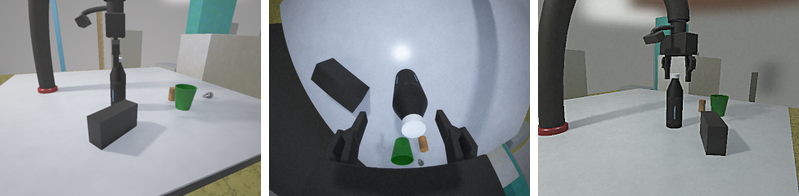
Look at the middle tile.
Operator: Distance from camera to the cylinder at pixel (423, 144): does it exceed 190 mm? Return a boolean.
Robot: true
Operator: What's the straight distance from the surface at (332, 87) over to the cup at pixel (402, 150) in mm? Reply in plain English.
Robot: Best guess: 283 mm.
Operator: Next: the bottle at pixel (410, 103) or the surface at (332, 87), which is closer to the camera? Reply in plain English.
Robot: Should be the bottle at pixel (410, 103).
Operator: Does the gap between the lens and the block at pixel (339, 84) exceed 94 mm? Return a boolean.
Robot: true
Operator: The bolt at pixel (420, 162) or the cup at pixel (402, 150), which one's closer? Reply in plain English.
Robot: Pretty sure it's the cup.
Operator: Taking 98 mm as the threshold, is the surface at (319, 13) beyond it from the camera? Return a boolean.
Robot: true
